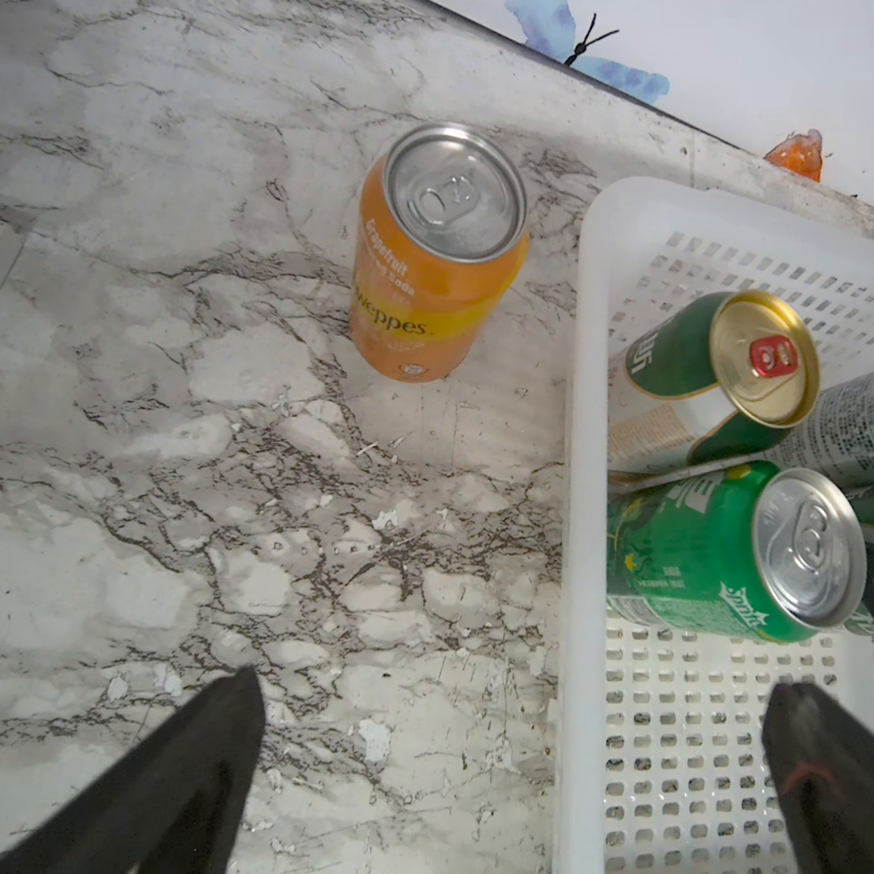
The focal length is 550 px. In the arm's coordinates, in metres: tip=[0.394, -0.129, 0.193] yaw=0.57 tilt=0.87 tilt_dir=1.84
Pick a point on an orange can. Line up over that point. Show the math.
Orange can: at (442, 209)
Spot straight below the gripper: (382, 644)
Gap right in the image ≈ -0.004 m
Gap up in the image ≈ 0.139 m
Image right, in the arm's axes = (cos(yaw), sin(yaw)) = (cos(0.57), sin(0.57)) = (0.842, 0.540)
Image up, in the arm's axes = (-sin(yaw), cos(yaw)) = (-0.540, 0.842)
Move = gap right × image right + gap up × image up = -0.004 × (0.842, 0.540) + 0.139 × (-0.540, 0.842) = (-0.078, 0.115) m
New position = tip + move = (0.394, -0.129) + (-0.078, 0.115) = (0.316, -0.014) m
Distance to move = √((-0.078)² + 0.115²) = 0.139 m
Already lined up (within 0.02 m)? 0.139 ≥ 0.02, so no
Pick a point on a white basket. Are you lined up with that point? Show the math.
White basket: at (664, 777)
Spot straight below the gripper: (382, 644)
Gap right in the image ≈ 0.145 m
Gap up in the image ≈ -0.060 m
Image right, in the arm's axes = (cos(yaw), sin(yaw)) = (cos(0.57), sin(0.57)) = (0.842, 0.540)
Image up, in the arm's axes = (-sin(yaw), cos(yaw)) = (-0.540, 0.842)
Move = gap right × image right + gap up × image up = 0.145 × (0.842, 0.540) + (-0.060) × (-0.540, 0.842) = (0.154, 0.028) m
New position = tip + move = (0.394, -0.129) + (0.154, 0.028) = (0.548, -0.101) m
Distance to move = √(0.154² + 0.028²) = 0.157 m
Lined up (within 0.02 m)? 0.157 ≥ 0.02, so no
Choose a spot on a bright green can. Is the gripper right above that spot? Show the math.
Bright green can: at (734, 547)
Spot straight below the gripper: (382, 644)
Gap right in the image ≈ 0.107 m
Gap up in the image ≈ 0.035 m
Image right, in the arm's axes = (cos(yaw), sin(yaw)) = (cos(0.57), sin(0.57)) = (0.842, 0.540)
Image up, in the arm's axes = (-sin(yaw), cos(yaw)) = (-0.540, 0.842)
Move = gap right × image right + gap up × image up = 0.107 × (0.842, 0.540) + 0.035 × (-0.540, 0.842) = (0.071, 0.087) m
New position = tip + move = (0.394, -0.129) + (0.071, 0.087) = (0.465, -0.042) m
Distance to move = √(0.071² + 0.087²) = 0.112 m
Lined up (within 0.02 m)? 0.112 ≥ 0.02, so no
